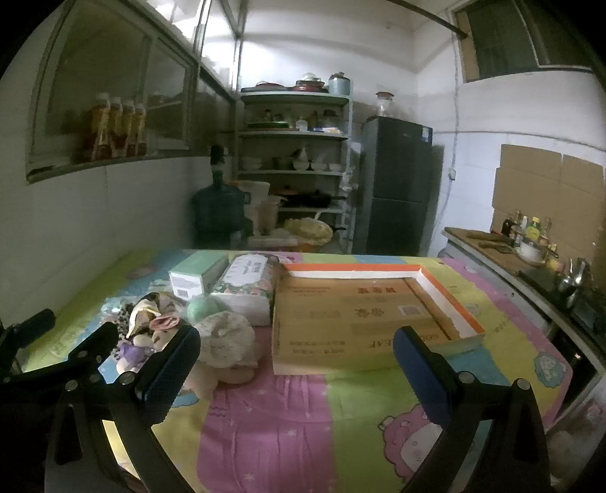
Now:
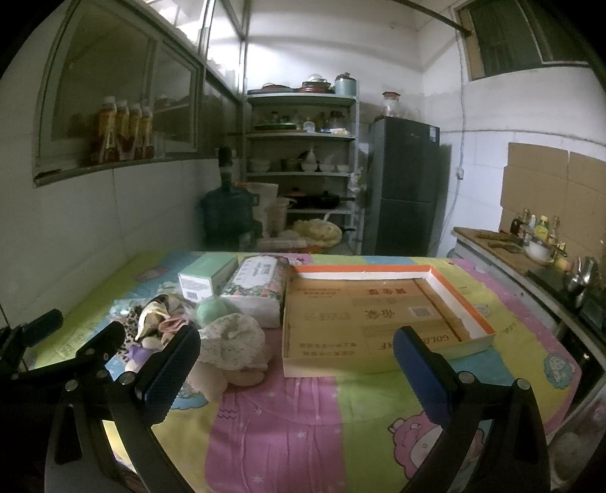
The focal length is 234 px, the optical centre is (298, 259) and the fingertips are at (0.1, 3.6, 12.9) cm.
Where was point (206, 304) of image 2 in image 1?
[196, 302]
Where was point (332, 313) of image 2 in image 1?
[322, 312]
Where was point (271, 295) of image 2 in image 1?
[261, 293]
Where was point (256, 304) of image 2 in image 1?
[247, 302]
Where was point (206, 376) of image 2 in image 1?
[197, 374]
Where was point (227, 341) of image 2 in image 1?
[217, 339]
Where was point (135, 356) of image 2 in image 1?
[126, 354]
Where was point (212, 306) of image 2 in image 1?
[202, 304]
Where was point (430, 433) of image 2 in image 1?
[420, 431]
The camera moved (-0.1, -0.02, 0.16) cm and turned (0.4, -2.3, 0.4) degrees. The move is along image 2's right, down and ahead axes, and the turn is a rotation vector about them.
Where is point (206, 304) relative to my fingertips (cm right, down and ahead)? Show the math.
Same point in image 1: (196, 302)
Lens distortion: small
With the camera's turn undone = (196, 302) rotated by (-0.4, 2.3, -0.4) degrees = (207, 304)
Shift in x = 207 − 206 = 1 px, too small to triangulate
Estimated depth ≈ 26.9 cm
Right of the camera ≈ -11.3 cm
Down from the camera ≈ 5.6 cm
From the fingertips = (right, down, depth) − fingertips = (-11.3, 5.6, 26.9) − (0.1, 3.6, 12.9) = (-11.4, 2.0, 14.0) cm
Between the fingers? no
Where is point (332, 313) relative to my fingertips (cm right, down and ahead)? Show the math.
Same point in image 1: (322, 312)
Lens distortion: small
With the camera's turn undone = (322, 312) rotated by (-0.4, 2.3, -0.4) degrees = (332, 314)
Shift in y = 314 − 313 = 1 px, too small to triangulate
Estimated depth ≈ 34.6 cm
Right of the camera ≈ 5.2 cm
Down from the camera ≈ 8.3 cm
From the fingertips = (right, down, depth) − fingertips = (5.2, 8.3, 34.6) − (0.1, 3.6, 12.9) = (5.1, 4.7, 21.7) cm
Between the fingers? no
